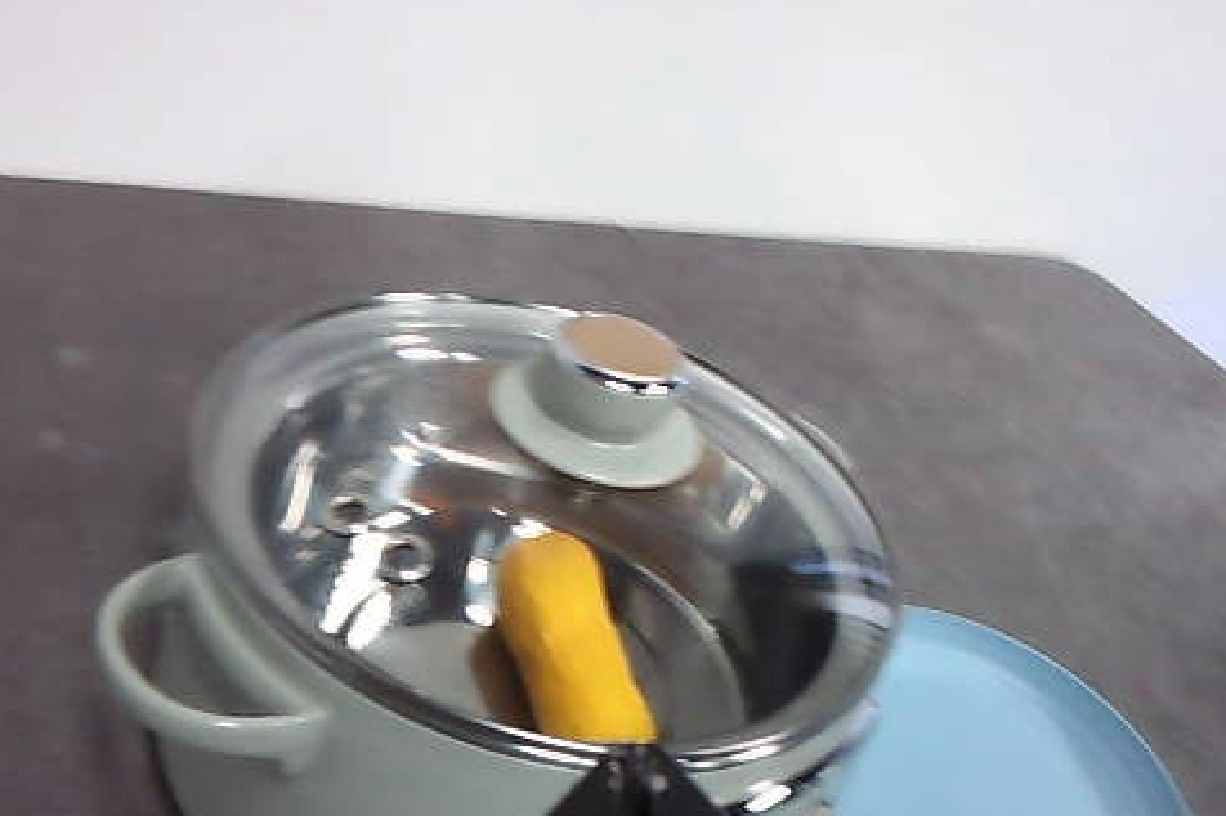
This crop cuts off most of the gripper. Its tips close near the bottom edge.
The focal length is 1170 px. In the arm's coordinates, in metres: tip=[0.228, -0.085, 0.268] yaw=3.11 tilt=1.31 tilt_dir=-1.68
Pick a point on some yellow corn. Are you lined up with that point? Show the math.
Yellow corn: at (573, 644)
Going straight down, the gripper lands: below the picture
Error right in the picture ≈ 0.028 m
Error up in the picture ≈ 0.228 m
Picture right, in the arm's axes = (cos(yaw), sin(yaw)) = (cos(3.11), sin(3.11)) = (-1.000, 0.032)
Picture up, in the arm's axes = (-sin(yaw), cos(yaw)) = (-0.032, -1.000)
Move = error right × picture right + error up × picture up = 0.028 × (-1.000, 0.032) + 0.228 × (-0.032, -1.000) = (-0.035, -0.227) m
Target = tip + move = (0.228, -0.085) + (-0.035, -0.227) = (0.193, -0.312) m
Length of the move = √((-0.035)² + (-0.227)²) = 0.230 m
Lined up (within 0.02 m)? 0.230 ≥ 0.02, so no
